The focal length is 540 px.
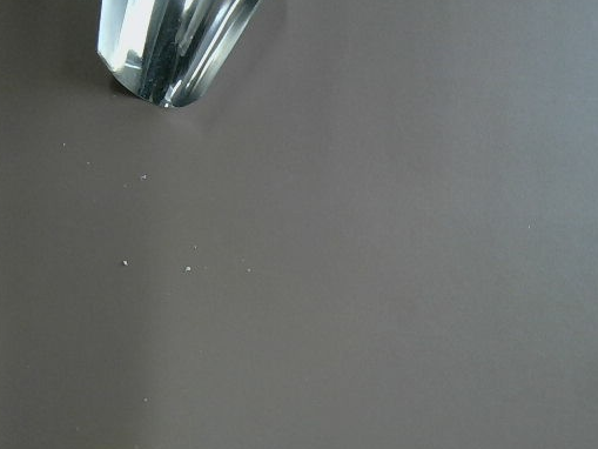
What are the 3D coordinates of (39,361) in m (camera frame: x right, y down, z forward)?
(-0.163, 0.086, 0.337)

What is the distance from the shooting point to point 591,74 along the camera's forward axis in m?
0.360

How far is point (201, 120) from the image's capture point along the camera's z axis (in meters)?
0.343

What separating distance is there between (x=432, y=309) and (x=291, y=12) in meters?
0.211

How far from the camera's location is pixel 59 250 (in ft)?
1.106

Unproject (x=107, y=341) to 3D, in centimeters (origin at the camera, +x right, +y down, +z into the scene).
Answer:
(-12.1, 7.4, 34.0)

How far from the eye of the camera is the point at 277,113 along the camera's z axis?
346mm

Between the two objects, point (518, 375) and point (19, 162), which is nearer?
point (19, 162)

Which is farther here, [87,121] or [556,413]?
[556,413]

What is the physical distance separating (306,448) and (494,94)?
25.8cm

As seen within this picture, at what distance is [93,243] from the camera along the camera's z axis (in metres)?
0.339

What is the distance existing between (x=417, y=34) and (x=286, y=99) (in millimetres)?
95

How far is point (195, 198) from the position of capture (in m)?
0.343

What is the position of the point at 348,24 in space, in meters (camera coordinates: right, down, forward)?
(0.031, -0.128, 0.348)

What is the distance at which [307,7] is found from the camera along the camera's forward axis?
1.137 ft

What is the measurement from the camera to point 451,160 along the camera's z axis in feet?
1.161

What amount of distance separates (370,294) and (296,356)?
0.062 m

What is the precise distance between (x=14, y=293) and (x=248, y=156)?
17.0 cm

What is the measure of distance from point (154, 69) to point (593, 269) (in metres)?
0.308

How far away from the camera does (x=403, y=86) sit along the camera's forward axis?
1.153 feet
